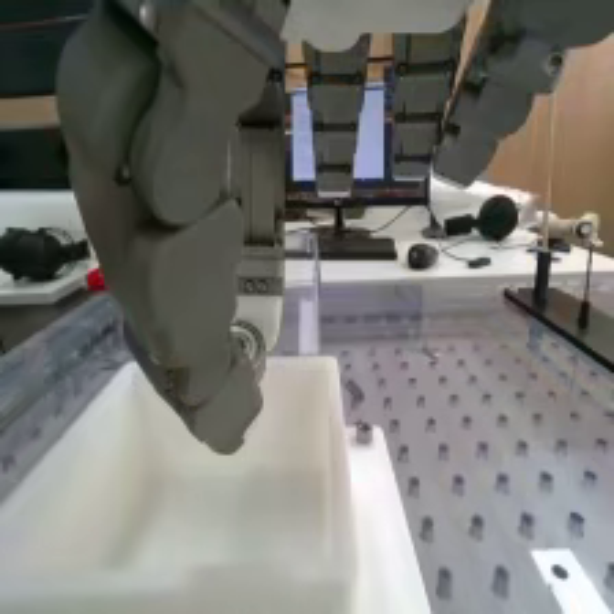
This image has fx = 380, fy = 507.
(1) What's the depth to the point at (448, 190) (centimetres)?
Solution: About 115.0 cm.
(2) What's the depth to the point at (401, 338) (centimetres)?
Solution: About 36.8 cm.
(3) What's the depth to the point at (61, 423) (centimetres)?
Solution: About 27.4 cm.
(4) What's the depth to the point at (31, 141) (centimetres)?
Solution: About 105.9 cm.
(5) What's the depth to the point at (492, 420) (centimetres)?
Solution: About 25.1 cm.
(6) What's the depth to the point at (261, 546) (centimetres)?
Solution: About 17.4 cm.
